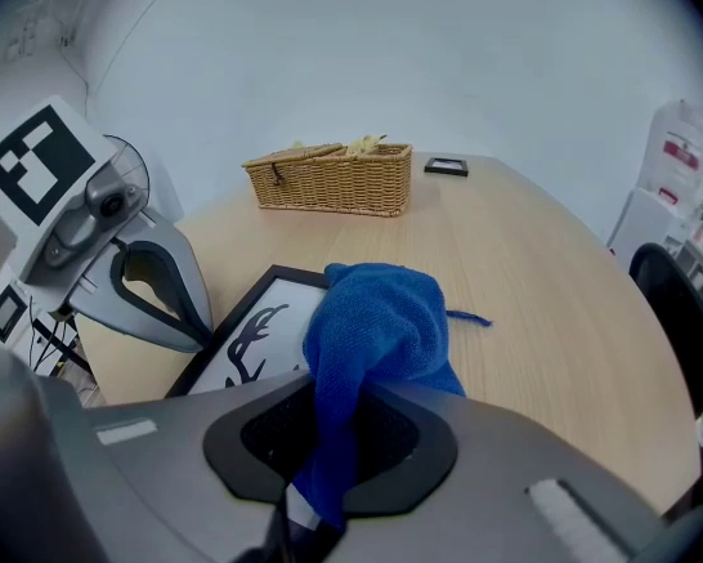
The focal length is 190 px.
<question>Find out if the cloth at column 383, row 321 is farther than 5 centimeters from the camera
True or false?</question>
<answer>true</answer>
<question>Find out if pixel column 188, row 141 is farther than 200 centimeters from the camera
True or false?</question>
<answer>false</answer>
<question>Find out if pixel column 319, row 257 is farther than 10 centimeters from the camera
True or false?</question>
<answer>true</answer>
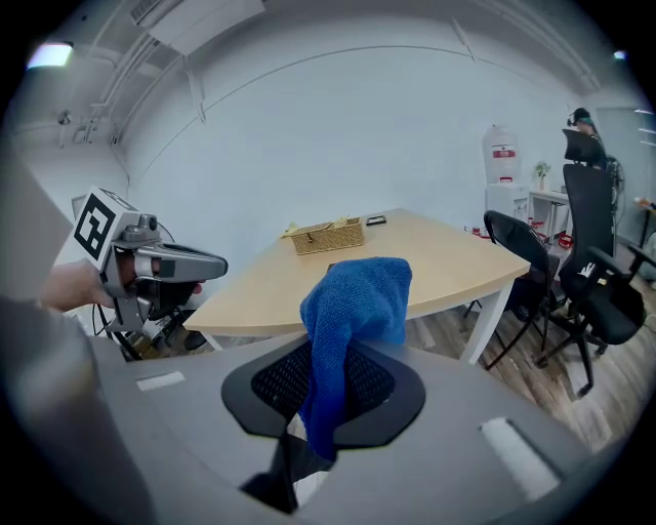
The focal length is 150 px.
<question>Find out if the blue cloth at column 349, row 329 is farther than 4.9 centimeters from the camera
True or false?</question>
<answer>true</answer>
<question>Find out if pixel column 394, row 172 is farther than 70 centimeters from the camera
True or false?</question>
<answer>true</answer>
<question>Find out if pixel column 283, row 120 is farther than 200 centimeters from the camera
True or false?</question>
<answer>false</answer>
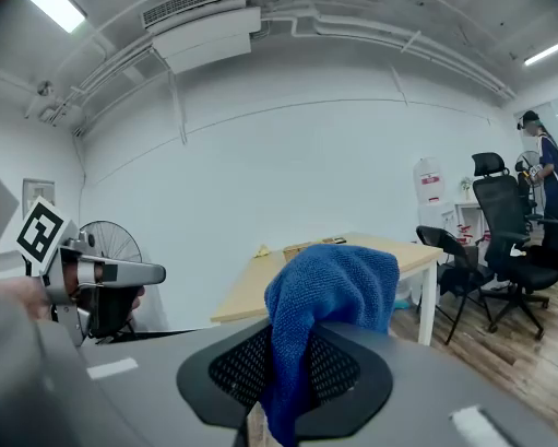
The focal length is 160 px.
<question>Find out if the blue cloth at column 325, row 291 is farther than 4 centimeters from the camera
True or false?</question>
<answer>true</answer>
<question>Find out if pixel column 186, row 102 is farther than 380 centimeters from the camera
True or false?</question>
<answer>false</answer>
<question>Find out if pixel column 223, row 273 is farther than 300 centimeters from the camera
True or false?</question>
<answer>false</answer>
